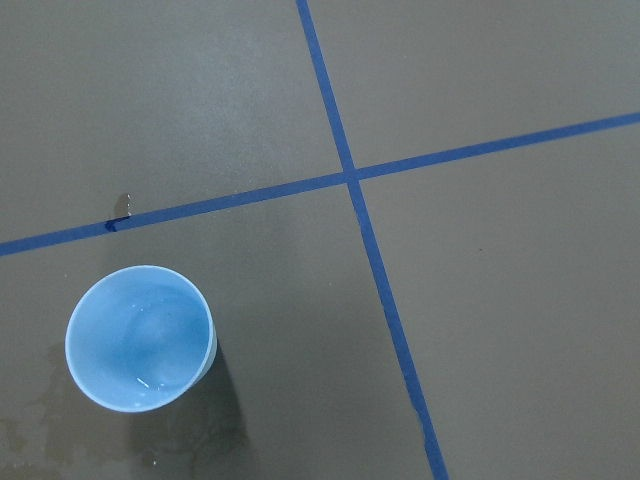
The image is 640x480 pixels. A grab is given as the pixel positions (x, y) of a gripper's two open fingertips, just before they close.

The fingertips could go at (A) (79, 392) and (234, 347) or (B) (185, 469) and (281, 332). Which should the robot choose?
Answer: A

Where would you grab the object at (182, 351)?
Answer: [[152, 411], [197, 284]]

